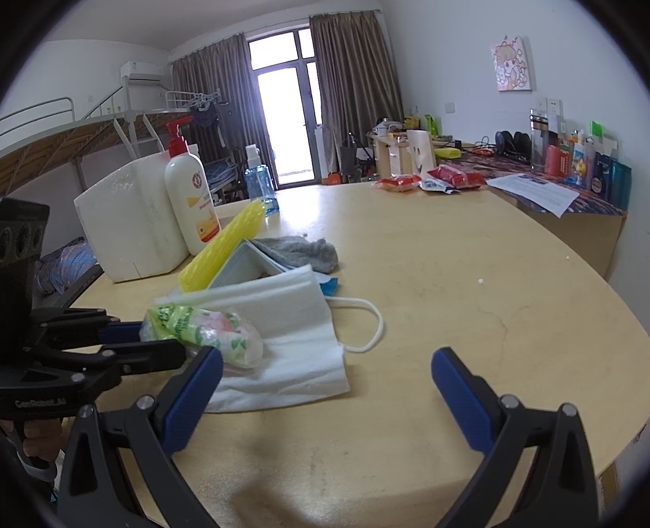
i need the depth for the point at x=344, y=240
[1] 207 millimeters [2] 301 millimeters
[2] 301 millimeters
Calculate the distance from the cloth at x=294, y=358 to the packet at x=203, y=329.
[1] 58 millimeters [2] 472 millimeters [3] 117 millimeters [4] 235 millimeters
[1] 58 millimeters
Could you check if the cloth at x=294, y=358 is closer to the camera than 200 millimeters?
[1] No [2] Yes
[2] Yes
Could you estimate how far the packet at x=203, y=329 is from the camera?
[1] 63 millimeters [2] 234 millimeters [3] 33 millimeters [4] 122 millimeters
[4] 122 millimeters
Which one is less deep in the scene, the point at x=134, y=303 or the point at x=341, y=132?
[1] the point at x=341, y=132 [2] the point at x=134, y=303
[2] the point at x=134, y=303
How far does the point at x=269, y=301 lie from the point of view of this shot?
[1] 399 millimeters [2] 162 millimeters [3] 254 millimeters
[2] 162 millimeters
